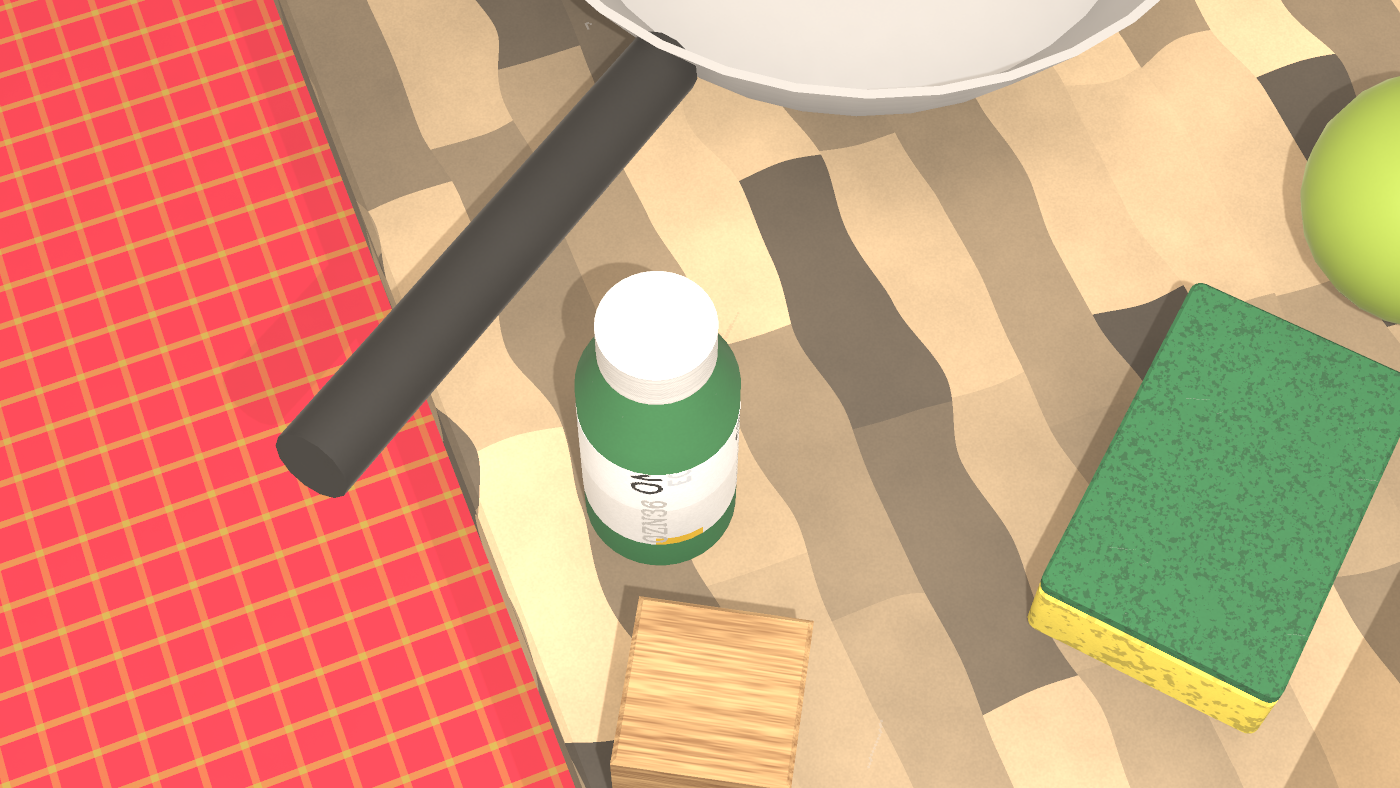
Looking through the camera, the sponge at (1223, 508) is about 23.8 inches away.
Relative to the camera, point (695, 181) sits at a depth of 27.0 inches.
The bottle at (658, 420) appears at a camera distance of 22.1 inches.
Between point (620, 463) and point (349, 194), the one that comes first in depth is point (620, 463).
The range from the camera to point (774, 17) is 27.9 inches.
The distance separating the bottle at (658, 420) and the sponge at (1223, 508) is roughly 6.2 inches.
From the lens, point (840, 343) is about 26.1 inches away.
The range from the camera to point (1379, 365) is 24.6 inches.
